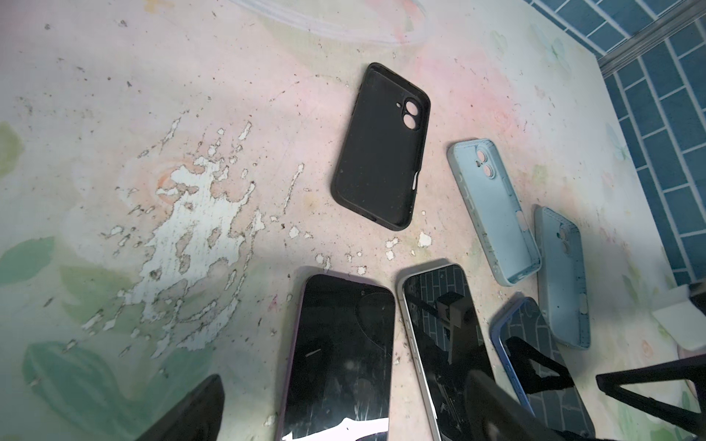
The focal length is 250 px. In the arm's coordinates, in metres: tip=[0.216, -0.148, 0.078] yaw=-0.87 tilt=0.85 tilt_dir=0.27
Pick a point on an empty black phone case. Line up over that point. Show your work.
Empty black phone case: at (382, 149)
Where the gripper would land: (295, 362)
Gap right in the image ≈ 0.073 m
Gap up in the image ≈ 0.159 m
Image right, in the arm's axes = (cos(yaw), sin(yaw)) = (cos(-0.87), sin(-0.87)) = (0.645, -0.764)
Image up, in the arm's axes = (-sin(yaw), cos(yaw)) = (0.764, 0.645)
Move = gap right * image right + gap up * image up = 0.073 * (0.645, -0.764) + 0.159 * (0.764, 0.645) = (0.169, 0.047) m
New position = tip + move = (0.216, -0.148) + (0.169, 0.047) = (0.385, -0.101) m
Distance to move = sqrt(0.169^2 + 0.047^2) = 0.175 m
Lined up before the move (within 0.02 m)? 0.175 >= 0.02, so no
